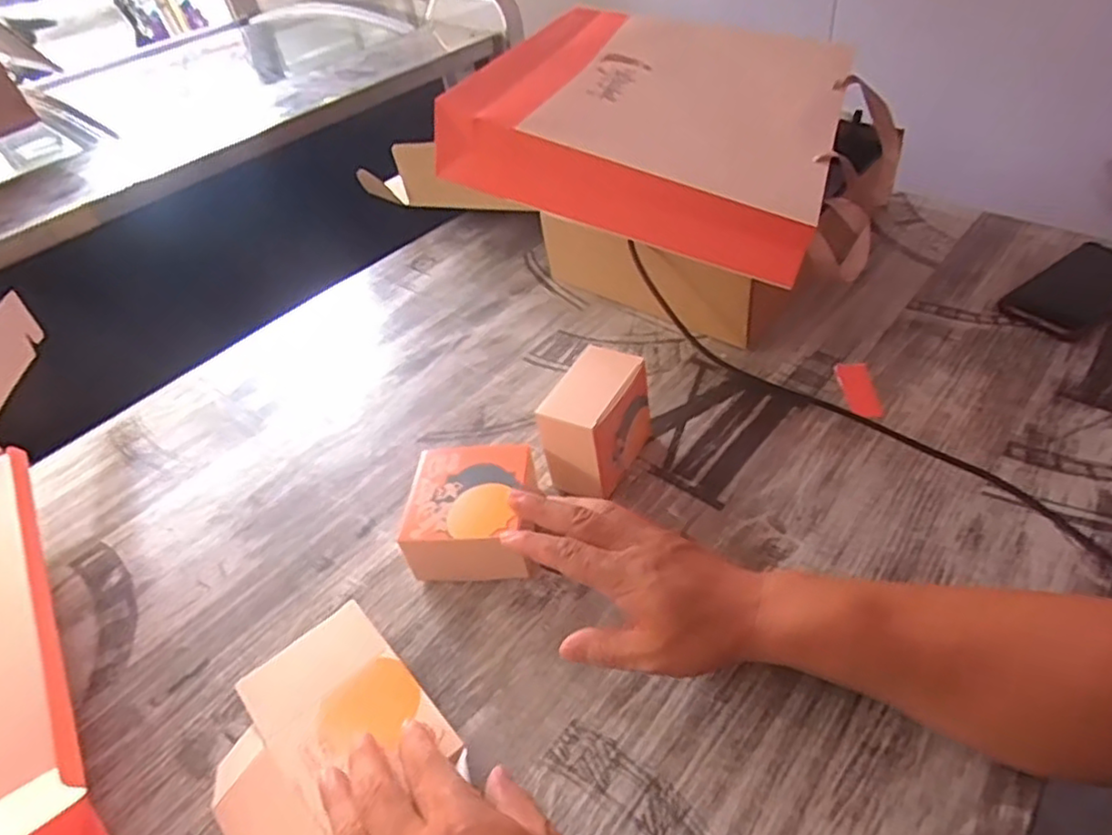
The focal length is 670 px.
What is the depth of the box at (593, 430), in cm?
53.4
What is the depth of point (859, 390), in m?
0.594
